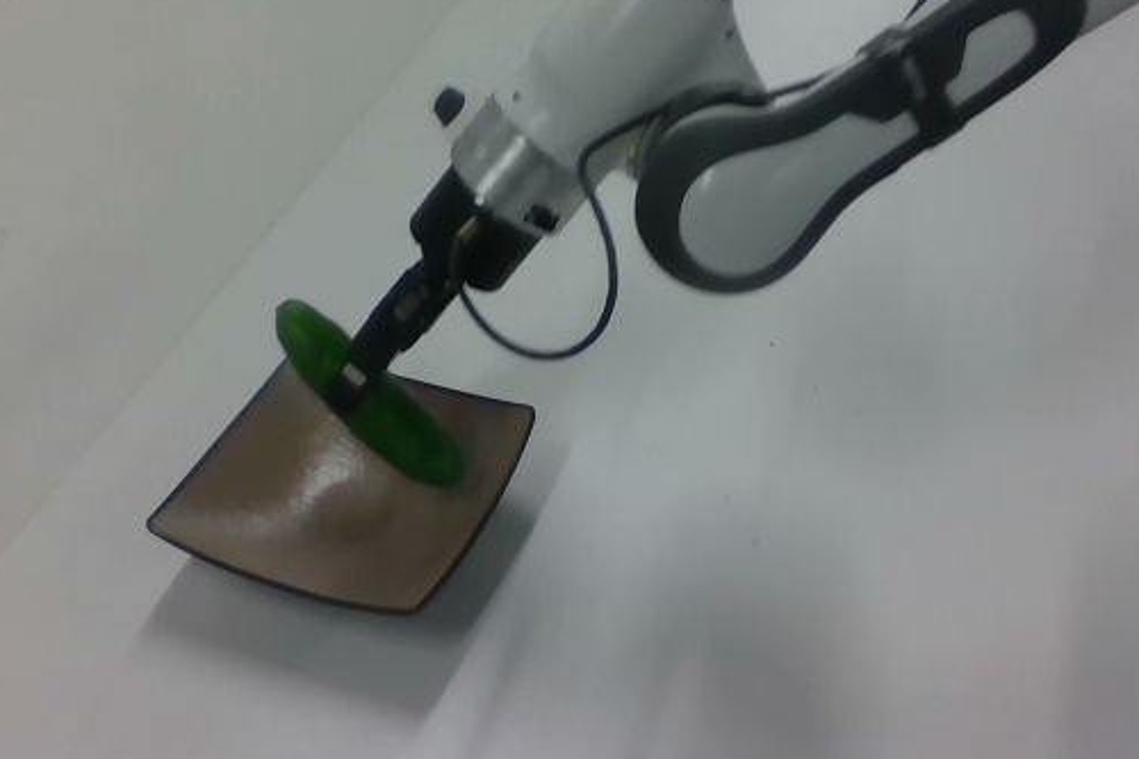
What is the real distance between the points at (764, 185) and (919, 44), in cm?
10.8
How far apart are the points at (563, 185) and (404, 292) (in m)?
0.121
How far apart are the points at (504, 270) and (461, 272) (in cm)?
2.9
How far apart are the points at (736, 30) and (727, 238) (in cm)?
14.5
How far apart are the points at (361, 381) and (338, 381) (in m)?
0.016
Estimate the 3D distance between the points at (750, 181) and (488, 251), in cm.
18.5
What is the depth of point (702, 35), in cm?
79.8
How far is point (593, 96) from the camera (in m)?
0.802
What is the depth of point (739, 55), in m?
0.818
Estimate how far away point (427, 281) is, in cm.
86.3
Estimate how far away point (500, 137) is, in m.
0.826
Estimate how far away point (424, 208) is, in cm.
86.9
